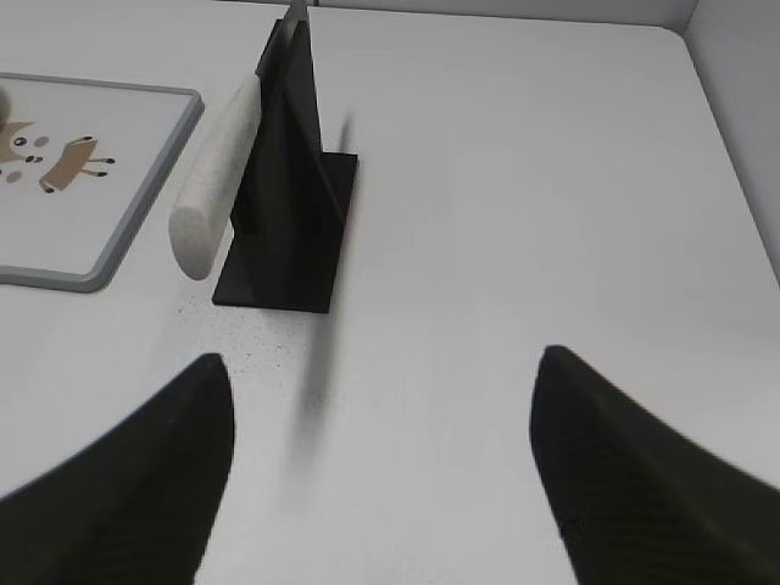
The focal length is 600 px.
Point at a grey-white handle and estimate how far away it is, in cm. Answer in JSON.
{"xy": [201, 210], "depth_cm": 25.1}
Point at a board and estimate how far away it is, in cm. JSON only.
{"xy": [90, 149], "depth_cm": 49.0}
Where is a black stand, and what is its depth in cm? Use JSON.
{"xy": [288, 218], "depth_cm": 38.7}
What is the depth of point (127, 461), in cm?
7.9
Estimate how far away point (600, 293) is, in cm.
41.1
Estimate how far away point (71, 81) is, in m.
0.546
